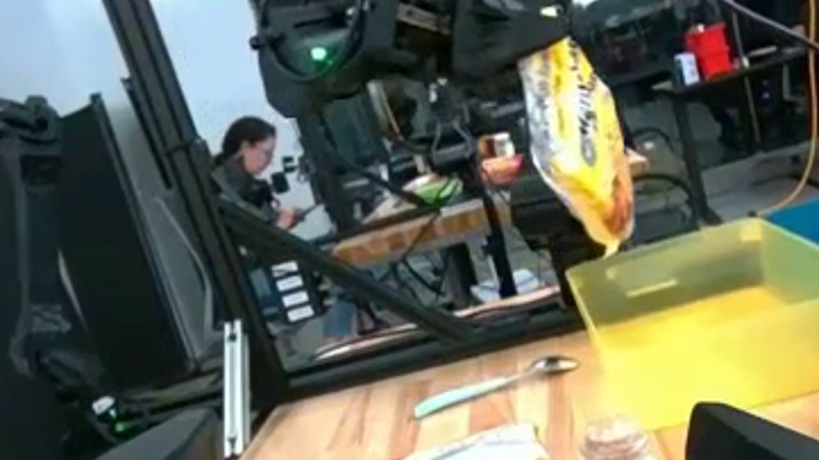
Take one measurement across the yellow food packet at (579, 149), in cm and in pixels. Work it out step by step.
Actual span ≈ 6.3 cm
Endpoints: (539, 169), (621, 130)
Span in the image = √((621 - 539)² + (169 - 130)²) = 91 px
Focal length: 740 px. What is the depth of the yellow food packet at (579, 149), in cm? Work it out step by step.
Depth = focal length × actual span / span in the image = 740 × 6.3 / 91 = 51.2 cm
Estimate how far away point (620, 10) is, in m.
3.919
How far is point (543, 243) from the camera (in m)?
0.732
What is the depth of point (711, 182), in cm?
403.3
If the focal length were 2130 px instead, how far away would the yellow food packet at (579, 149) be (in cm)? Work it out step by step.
Depth = focal length × actual span / span in the image = 2130 × 6.3 / 91 = 147.5 cm
